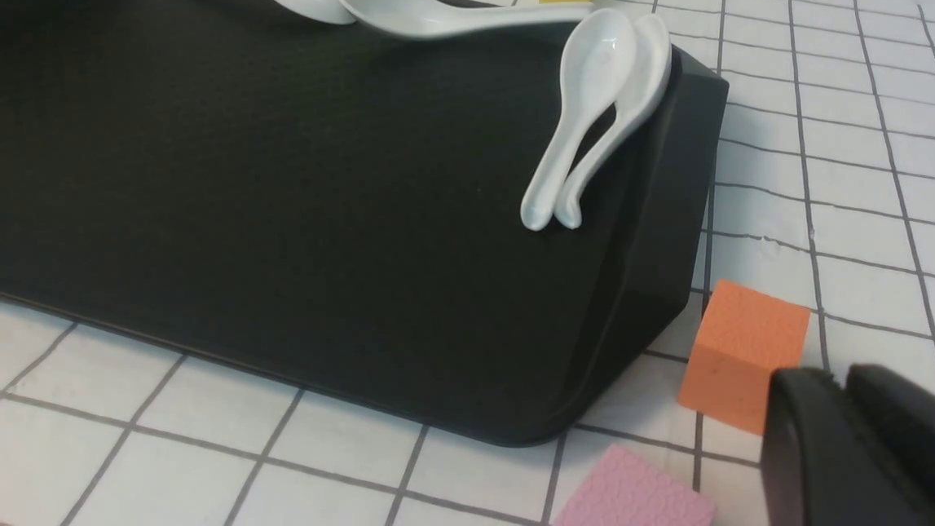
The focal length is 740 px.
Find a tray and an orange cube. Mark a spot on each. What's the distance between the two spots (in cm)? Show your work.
Tray: pixel (270, 164), depth ≈ 38.0 cm
Orange cube: pixel (755, 324), depth ≈ 27.1 cm
Difference in the image plane ≈ 22.8 cm
Depth difference = 38.0 − 27.1 = 10.9 cm
Total distance = √(difference in the image plane² + depth difference²) = √(22.8² + 10.9²) = 25.3 cm
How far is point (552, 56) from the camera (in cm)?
47.9
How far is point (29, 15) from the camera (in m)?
0.455
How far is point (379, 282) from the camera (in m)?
0.322
